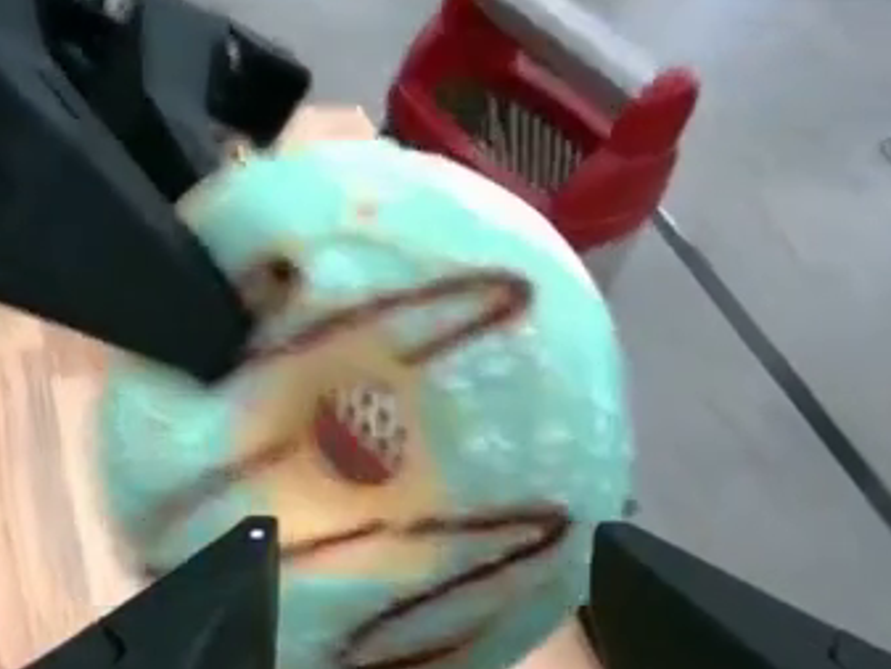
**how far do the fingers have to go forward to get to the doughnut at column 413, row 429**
0.4 inches along the approach axis.

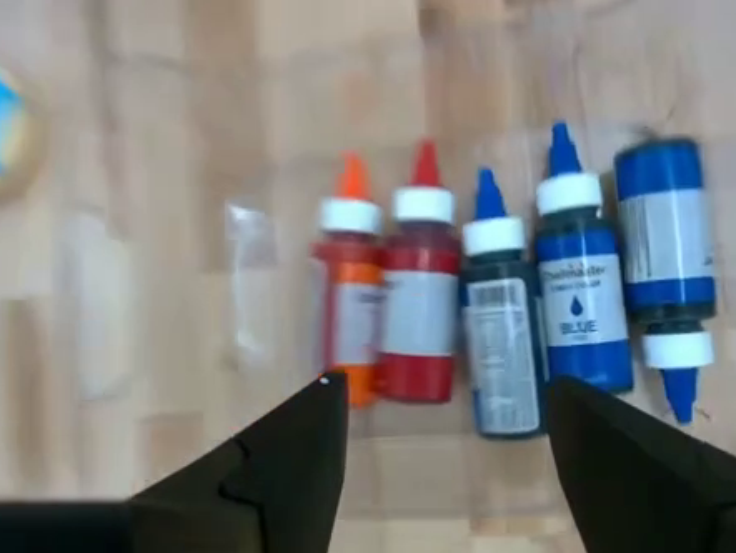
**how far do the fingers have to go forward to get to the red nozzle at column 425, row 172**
6.4 inches along the approach axis.

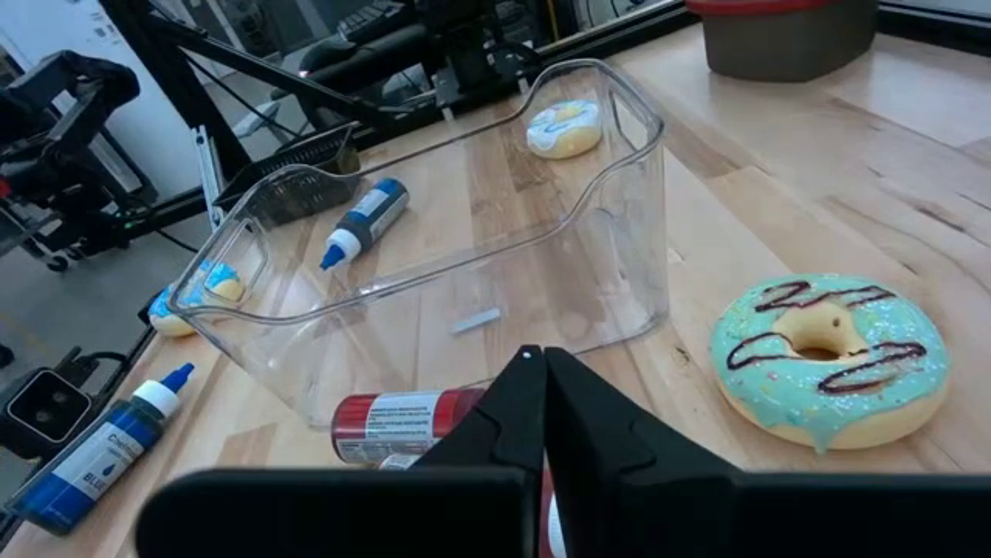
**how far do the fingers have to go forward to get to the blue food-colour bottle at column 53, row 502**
5.1 inches along the approach axis.

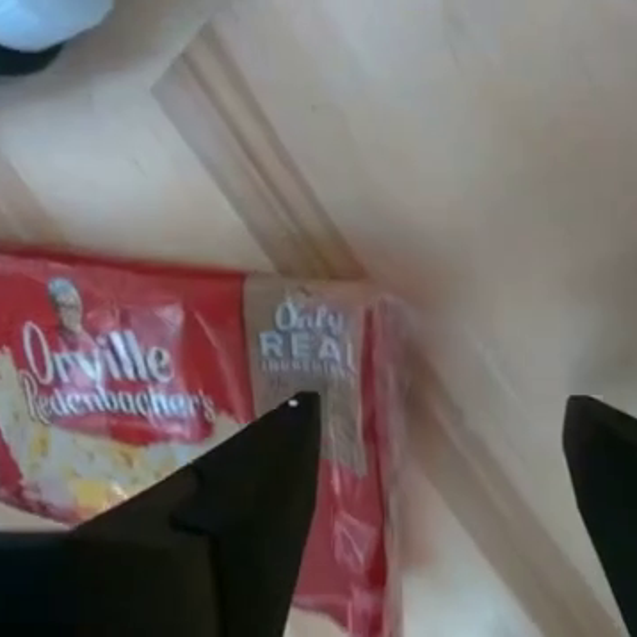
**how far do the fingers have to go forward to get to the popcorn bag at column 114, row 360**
1.4 inches along the approach axis.

